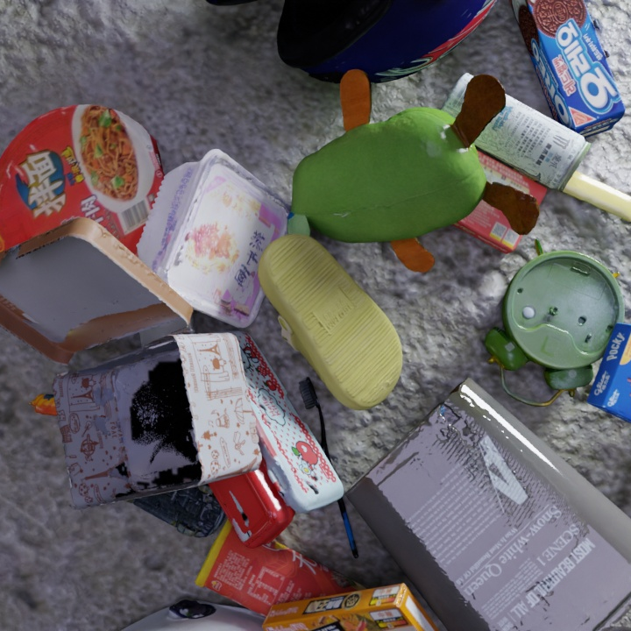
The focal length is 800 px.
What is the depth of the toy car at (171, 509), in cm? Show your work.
Edge pixels: (130, 501), (225, 519)
Physical size ≈ 9.7 cm
Size in the image = √((225 - 130)² + (519 - 501)²) = 97 px
Distance from the camera = focal length × physical size / size in the image = 800 × 9.7 / 97 = 80.0 cm
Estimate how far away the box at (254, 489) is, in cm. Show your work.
Edge pixels: (235, 332), (329, 503)
Physical size ≈ 18.9 cm
Size in the image = √((329 - 235)² + (503 - 332)²) = 195 px
Distance from the camera = focal length × physical size / size in the image = 800 × 18.9 / 195 = 77.5 cm
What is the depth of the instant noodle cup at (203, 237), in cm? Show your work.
Edge pixels: (242, 166), (188, 302)
Physical size ≈ 13.9 cm
Size in the image = √((242 - 188)² + (302 - 166)²) = 146 px
Distance from the camera = focal length × physical size / size in the image = 800 × 13.9 / 146 = 76.2 cm
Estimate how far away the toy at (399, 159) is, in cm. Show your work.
Edge pixels: (290, 202), (538, 203)
Physical size ≈ 23.6 cm
Size in the image = √((538 - 290)² + (203 - 202)²) = 248 px
Distance from the camera = focal length × physical size / size in the image = 800 × 23.6 / 248 = 76.1 cm
